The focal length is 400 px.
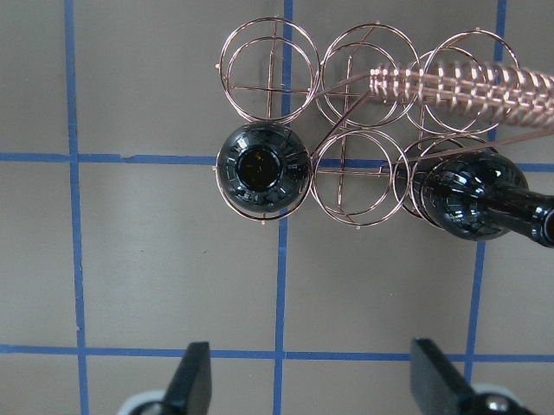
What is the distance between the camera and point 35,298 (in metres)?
0.48

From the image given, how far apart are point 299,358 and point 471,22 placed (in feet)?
1.45

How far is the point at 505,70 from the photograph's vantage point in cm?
13.7

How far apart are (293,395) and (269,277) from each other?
0.518ft

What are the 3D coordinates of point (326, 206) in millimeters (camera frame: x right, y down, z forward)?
(53, 2, 470)

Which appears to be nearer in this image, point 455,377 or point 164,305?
point 455,377

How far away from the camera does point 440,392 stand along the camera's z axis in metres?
0.12

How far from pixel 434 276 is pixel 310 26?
326 mm

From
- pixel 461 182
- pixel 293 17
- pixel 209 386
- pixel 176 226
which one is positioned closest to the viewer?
pixel 209 386

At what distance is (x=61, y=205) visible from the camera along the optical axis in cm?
46.9

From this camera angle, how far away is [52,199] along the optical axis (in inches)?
18.43

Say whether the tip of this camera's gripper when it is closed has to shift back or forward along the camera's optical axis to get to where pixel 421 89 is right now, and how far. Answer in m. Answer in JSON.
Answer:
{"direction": "back", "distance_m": 0.018}

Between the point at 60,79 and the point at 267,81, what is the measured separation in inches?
9.22

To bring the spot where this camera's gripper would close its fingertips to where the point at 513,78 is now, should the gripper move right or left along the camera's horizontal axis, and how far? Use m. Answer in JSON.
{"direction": "right", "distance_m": 0.068}

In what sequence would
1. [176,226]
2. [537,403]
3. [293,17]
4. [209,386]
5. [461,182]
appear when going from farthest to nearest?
[537,403]
[176,226]
[293,17]
[461,182]
[209,386]

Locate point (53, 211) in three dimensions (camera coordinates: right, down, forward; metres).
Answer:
(-0.269, 0.008, 0.470)

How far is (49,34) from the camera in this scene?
44.2 cm

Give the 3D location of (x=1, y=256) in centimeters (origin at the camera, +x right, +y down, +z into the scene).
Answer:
(-33.7, 6.2, 47.8)

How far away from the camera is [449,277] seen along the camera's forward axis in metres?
0.48

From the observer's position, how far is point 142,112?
0.46 m

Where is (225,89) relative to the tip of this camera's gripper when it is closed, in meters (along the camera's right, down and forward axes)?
(-0.068, -0.178, 0.249)

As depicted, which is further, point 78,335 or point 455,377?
point 78,335

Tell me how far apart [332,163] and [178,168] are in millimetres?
179

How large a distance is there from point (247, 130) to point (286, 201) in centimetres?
6.1

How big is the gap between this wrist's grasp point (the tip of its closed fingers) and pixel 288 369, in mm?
370

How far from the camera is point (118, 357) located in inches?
19.55

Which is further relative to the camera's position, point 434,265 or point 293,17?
point 434,265
